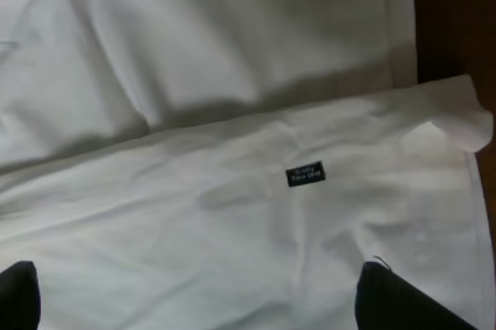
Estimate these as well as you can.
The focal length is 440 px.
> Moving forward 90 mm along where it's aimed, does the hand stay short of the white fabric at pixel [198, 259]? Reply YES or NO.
YES.
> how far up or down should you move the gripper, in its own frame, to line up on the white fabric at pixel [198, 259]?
Down: 82 mm.
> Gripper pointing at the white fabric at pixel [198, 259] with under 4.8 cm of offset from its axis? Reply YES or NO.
NO.
